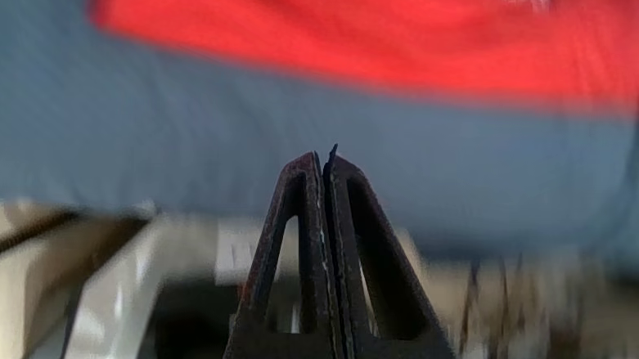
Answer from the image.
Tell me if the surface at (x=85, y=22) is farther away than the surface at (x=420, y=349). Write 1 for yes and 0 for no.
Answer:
1
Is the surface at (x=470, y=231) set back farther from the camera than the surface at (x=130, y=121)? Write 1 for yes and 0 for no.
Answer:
1
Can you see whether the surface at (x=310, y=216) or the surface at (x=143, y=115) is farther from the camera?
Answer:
The surface at (x=143, y=115) is further away.
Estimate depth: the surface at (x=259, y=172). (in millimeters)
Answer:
Somewhere near 367 millimetres.
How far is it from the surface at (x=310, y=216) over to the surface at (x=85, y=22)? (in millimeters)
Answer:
It's about 219 millimetres.
